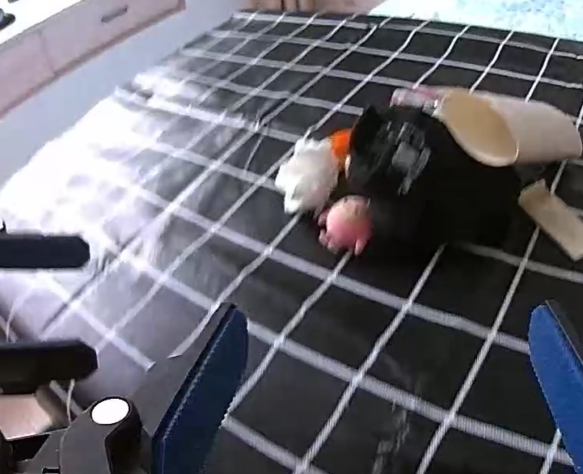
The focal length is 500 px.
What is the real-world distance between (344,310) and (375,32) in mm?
349

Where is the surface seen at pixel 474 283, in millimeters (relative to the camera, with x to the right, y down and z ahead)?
(96, 26, 251)

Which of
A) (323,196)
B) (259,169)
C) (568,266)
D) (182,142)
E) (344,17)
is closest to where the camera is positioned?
(568,266)

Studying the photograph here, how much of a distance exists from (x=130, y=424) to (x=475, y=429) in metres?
0.166

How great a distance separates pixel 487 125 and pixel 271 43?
0.355 metres

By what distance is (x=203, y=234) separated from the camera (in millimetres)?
331

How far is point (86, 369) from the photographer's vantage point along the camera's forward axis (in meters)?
0.172

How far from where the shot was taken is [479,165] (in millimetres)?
247

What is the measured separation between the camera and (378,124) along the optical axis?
0.869 feet

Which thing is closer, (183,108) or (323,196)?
(323,196)

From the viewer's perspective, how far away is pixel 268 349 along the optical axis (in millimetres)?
255

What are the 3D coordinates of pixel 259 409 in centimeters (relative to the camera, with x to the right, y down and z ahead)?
(-1.8, 8.3, 23.1)

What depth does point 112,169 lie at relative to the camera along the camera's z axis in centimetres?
41.9

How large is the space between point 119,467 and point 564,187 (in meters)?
0.296

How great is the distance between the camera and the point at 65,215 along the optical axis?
38.8 cm

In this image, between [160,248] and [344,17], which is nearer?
[160,248]

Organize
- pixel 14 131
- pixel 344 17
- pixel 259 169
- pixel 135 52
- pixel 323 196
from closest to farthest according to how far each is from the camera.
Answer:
1. pixel 323 196
2. pixel 259 169
3. pixel 344 17
4. pixel 14 131
5. pixel 135 52

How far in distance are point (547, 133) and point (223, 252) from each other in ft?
0.690

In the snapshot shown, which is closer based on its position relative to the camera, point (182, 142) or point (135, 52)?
point (182, 142)

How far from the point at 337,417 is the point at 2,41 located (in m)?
1.428

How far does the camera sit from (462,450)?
0.190 metres

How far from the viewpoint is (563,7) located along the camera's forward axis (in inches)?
42.83

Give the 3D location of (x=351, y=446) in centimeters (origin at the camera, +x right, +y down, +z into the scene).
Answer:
(2.3, 9.3, 20.7)
